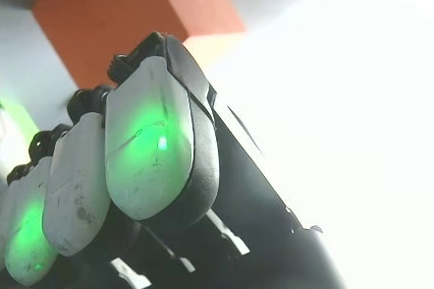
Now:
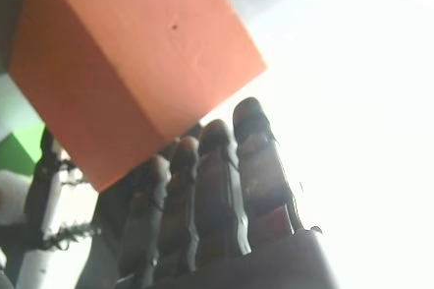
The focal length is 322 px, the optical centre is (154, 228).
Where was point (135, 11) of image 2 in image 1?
out of view
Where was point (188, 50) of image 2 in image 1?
out of view
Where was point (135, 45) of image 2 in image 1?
out of view
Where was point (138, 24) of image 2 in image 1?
out of view
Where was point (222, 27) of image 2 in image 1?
out of view
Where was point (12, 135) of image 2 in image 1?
out of view
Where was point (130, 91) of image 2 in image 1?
out of view
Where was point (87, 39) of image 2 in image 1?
out of view
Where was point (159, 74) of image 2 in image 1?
out of view
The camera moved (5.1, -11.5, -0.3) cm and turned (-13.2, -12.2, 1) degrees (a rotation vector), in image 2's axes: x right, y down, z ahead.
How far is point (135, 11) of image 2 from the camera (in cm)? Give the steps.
Match in image 1: out of view, so can't triangulate
Estimated depth ~ 15.9 cm
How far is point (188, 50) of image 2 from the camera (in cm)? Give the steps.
Match in image 1: out of view, so can't triangulate
Estimated depth ~ 17.2 cm
